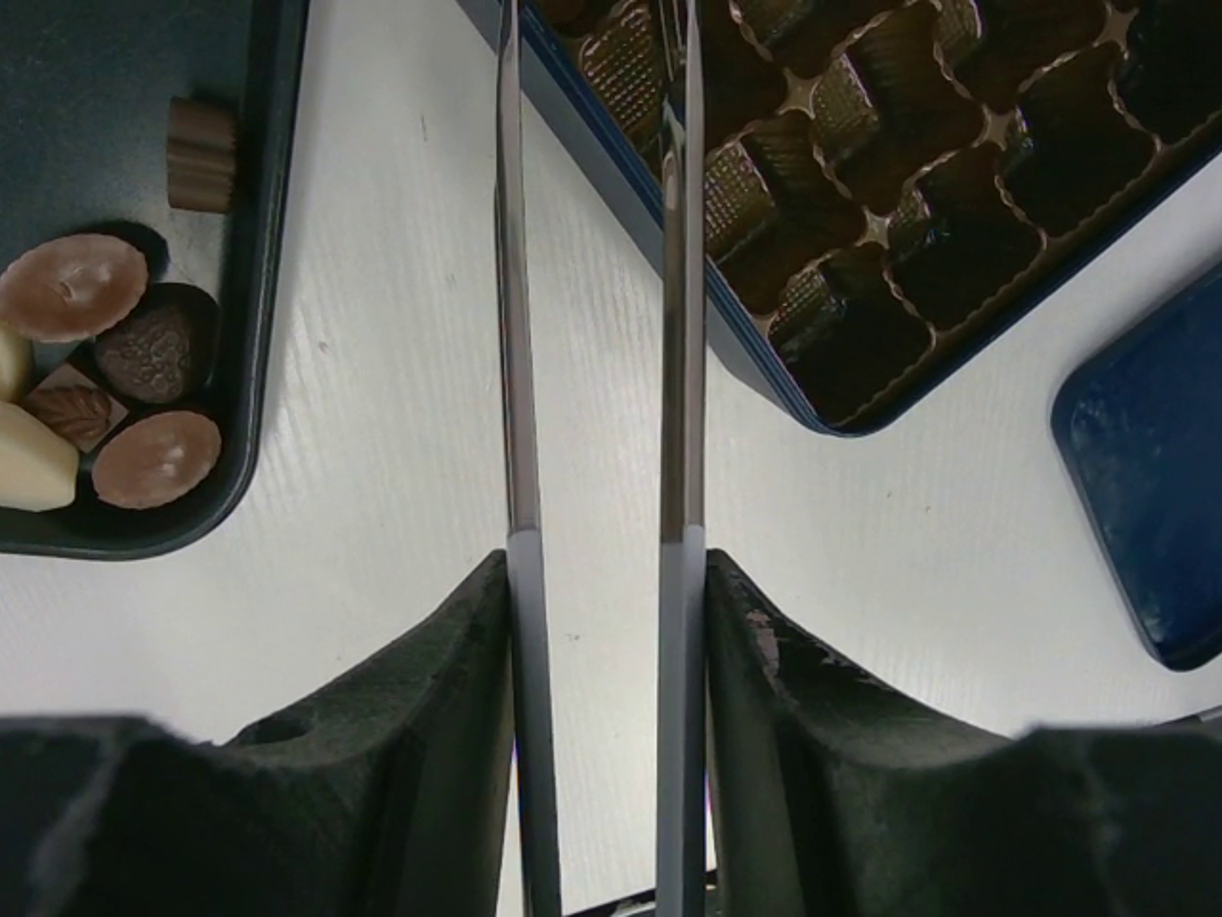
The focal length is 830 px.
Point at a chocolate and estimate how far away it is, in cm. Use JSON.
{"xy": [159, 457], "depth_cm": 23.1}
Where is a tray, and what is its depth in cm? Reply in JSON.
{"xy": [2, 94], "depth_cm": 20.5}
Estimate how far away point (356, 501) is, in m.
0.269
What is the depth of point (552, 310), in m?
0.263
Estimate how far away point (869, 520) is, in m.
0.327
